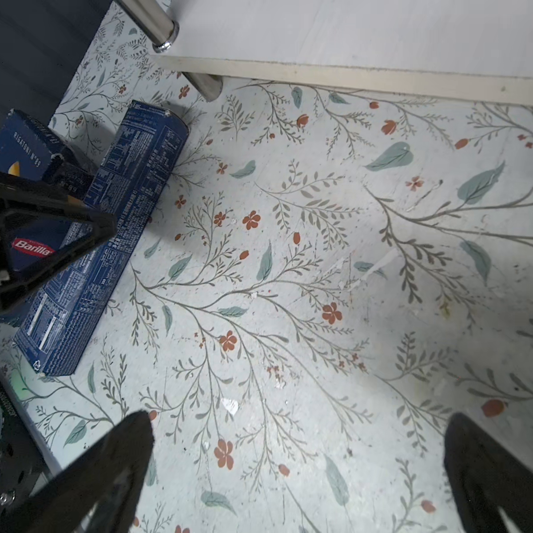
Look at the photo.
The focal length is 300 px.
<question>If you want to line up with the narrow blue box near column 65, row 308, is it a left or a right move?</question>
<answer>Left.</answer>
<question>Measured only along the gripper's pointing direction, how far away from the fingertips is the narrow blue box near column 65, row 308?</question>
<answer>Approximately 171 millimeters.</answer>
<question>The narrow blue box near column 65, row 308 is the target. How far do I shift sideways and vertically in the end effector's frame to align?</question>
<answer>224 millimeters to the left and 75 millimeters down.</answer>
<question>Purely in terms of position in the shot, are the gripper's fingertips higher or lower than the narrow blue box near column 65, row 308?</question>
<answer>Lower.</answer>
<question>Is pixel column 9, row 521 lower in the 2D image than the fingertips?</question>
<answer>Yes.</answer>
